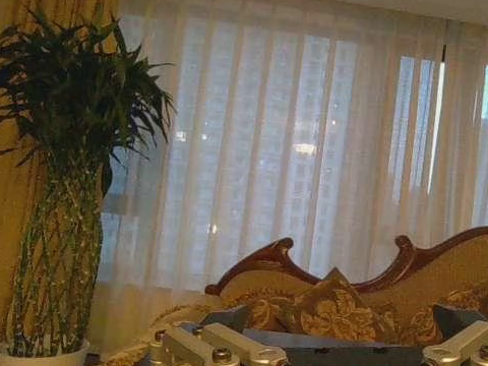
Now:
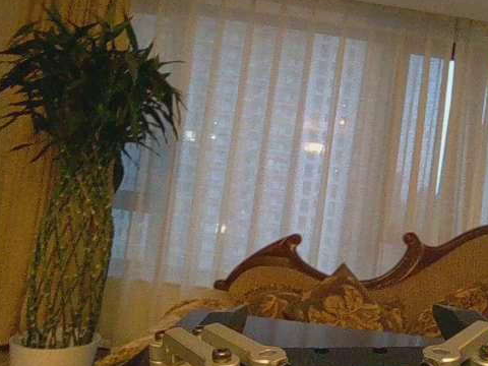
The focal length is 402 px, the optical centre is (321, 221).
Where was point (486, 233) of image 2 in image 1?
[477, 235]
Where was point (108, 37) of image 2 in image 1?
[95, 39]
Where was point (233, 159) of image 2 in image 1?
[224, 161]
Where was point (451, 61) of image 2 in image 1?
[442, 62]
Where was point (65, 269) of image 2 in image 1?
[52, 276]
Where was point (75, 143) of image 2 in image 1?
[62, 147]
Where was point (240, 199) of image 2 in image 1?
[231, 202]
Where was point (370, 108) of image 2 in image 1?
[361, 109]
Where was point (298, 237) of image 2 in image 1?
[290, 240]
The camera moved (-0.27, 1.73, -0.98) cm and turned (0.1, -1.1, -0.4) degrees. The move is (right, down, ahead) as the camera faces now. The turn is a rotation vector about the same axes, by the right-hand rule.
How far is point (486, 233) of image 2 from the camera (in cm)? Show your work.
Same point in image 1: (477, 235)
Lens distortion: small
With the camera's turn undone = (477, 235) rotated by (-0.1, 1.1, 0.4) degrees = (486, 237)
Shift in y = 237 - 233 = 4 px, too small to triangulate
Estimated depth ≈ 194.5 cm
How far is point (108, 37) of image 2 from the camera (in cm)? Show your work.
Same point in image 1: (95, 39)
Lens distortion: small
With the camera's turn undone = (95, 39) rotated by (-0.1, 1.1, 0.4) degrees = (106, 40)
Shift in y = 40 - 37 = 3 px, too small to triangulate
Estimated depth ≈ 160.5 cm
